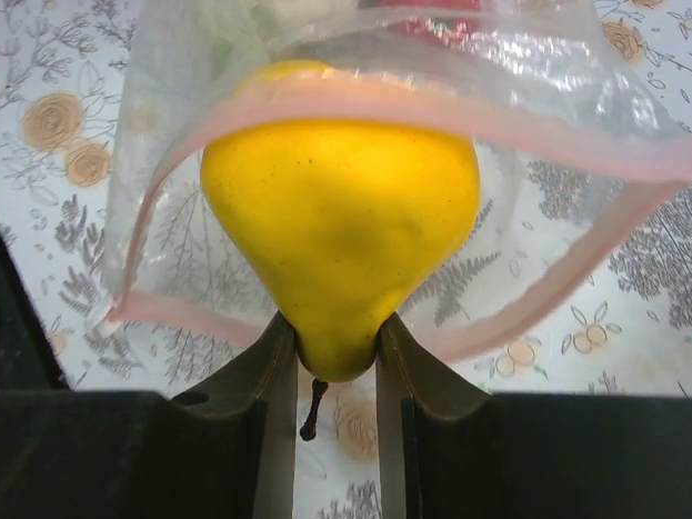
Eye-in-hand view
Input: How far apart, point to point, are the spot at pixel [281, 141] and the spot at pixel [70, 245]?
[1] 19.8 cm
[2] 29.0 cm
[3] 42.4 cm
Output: 1
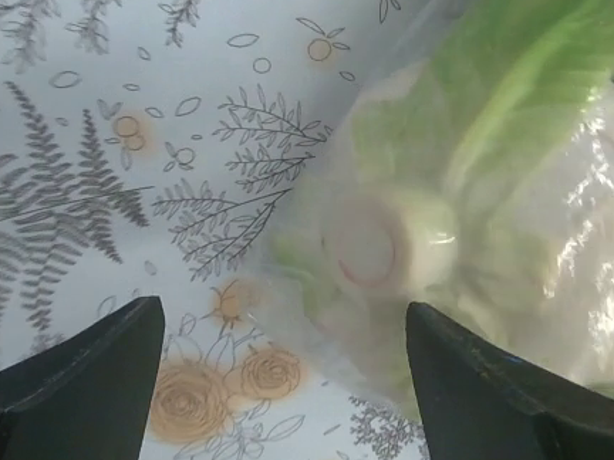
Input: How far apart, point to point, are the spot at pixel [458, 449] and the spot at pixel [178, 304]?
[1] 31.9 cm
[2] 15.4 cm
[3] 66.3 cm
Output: 2
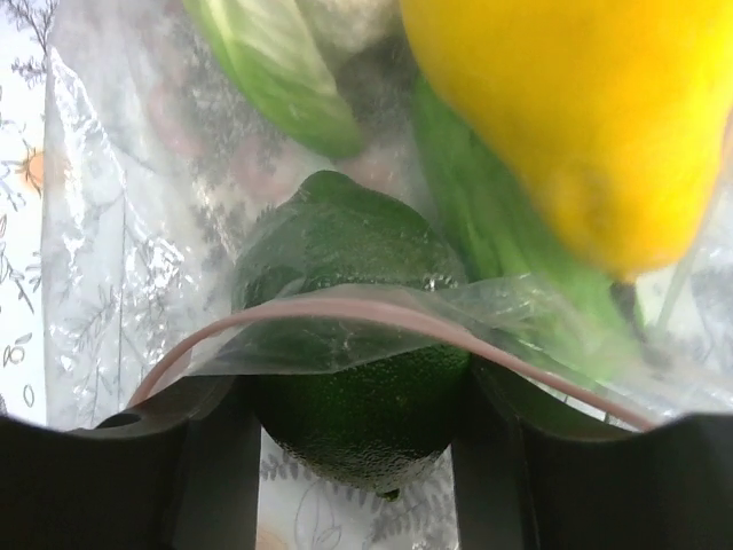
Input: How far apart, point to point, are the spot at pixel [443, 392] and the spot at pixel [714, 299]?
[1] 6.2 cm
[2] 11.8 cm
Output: 2
